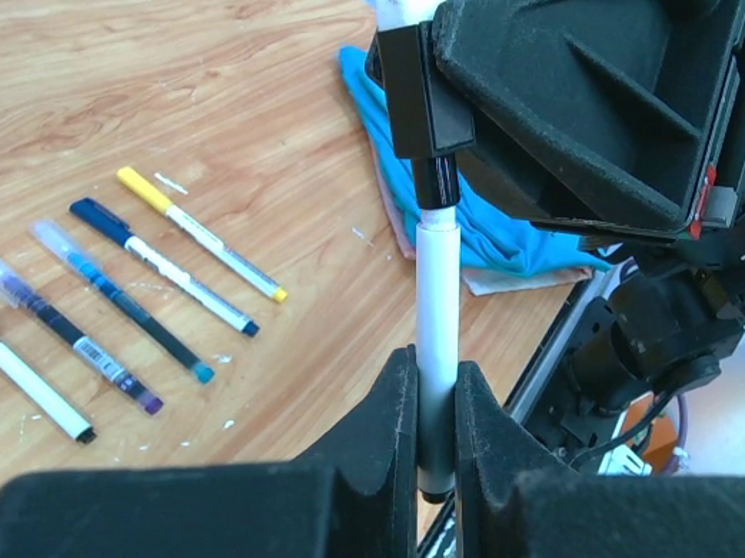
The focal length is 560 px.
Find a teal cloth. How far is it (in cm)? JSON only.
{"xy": [501, 243], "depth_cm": 47.5}
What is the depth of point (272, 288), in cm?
38.6
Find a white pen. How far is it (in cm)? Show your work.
Pixel: (87, 209)
Edge pixels: (77, 202), (256, 329)
Apparent size = sqrt((256 - 77)**2 + (329 - 202)**2) = 219 px
Actual size ~ 13.9 cm
Depth = focal length * actual size / apparent size = 560 * 13.9 / 219 = 35.5 cm
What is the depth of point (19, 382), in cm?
28.8
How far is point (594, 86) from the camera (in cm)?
12.4
